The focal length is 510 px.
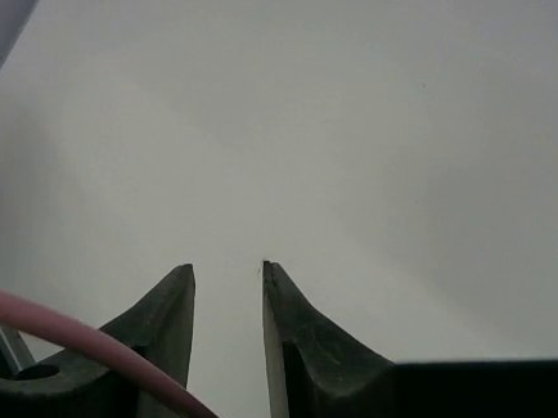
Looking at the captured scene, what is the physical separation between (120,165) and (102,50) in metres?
0.13

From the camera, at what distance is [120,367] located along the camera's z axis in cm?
7.5

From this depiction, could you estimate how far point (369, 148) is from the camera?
0.983 feet

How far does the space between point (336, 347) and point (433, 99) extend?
0.759 ft

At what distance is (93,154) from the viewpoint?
0.43 metres

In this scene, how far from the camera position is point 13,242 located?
17.95 inches

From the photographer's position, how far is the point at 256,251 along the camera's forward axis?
0.32 meters

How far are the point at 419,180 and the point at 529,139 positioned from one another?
0.06 metres

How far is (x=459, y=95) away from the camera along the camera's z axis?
281 mm

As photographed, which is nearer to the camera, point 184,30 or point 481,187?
point 481,187

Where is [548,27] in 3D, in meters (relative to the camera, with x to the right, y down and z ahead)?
(0.137, -0.093, 0.267)

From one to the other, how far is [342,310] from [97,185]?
0.24 m

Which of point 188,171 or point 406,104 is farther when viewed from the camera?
point 188,171

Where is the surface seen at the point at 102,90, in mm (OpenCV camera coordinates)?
(-159, -106, 445)

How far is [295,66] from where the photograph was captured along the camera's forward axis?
1.123 ft

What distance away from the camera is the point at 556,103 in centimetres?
25.6

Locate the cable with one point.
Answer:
(25,306)

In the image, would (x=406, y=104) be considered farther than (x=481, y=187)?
Yes
